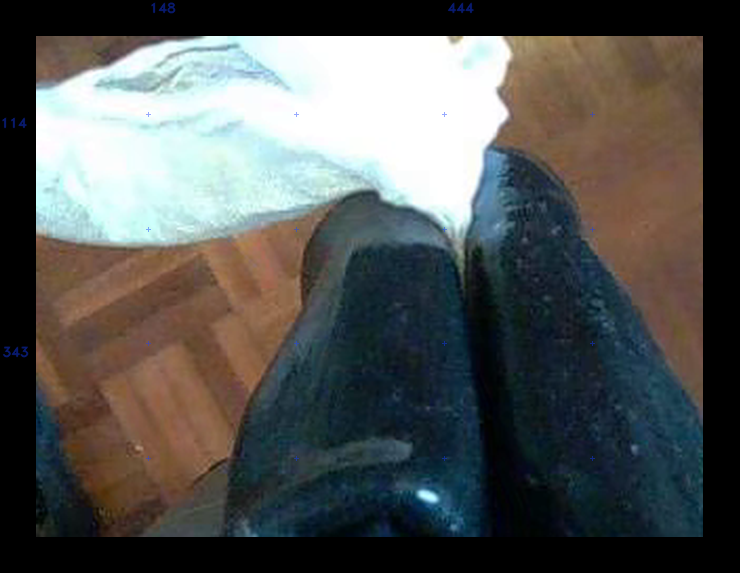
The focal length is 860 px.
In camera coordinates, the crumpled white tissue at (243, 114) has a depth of 8.3 cm.
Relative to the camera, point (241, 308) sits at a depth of 65.7 cm.
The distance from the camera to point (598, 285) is 6.8 cm.
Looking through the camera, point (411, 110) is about 8.2 cm away.
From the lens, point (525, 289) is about 6.6 cm away.
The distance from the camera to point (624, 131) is 63.2 cm.
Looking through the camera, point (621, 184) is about 63.7 cm away.
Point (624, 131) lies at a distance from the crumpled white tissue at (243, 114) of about 59.5 cm.
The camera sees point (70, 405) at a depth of 68.0 cm.
